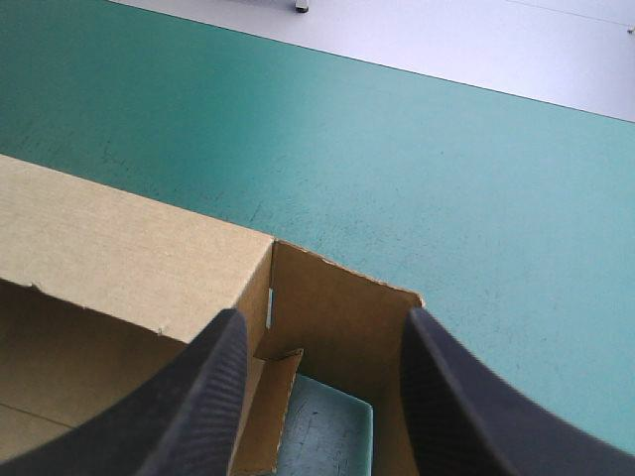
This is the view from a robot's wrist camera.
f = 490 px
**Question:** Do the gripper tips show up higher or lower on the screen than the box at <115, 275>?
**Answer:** lower

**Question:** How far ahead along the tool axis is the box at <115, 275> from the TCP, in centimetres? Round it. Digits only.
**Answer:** 15

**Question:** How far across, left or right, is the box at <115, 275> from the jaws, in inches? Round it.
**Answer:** left 5

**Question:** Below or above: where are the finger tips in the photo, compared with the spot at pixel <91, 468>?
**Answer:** above

